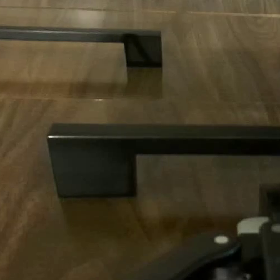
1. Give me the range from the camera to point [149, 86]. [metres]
Depth: 0.374m.
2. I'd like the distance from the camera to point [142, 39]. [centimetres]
Depth: 38.4cm.
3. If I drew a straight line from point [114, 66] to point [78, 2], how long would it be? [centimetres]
Best guess: 17.9cm.
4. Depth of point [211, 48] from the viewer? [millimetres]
About 433mm.
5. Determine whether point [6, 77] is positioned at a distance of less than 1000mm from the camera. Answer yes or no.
Yes
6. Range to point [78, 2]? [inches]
About 21.3in from the camera.
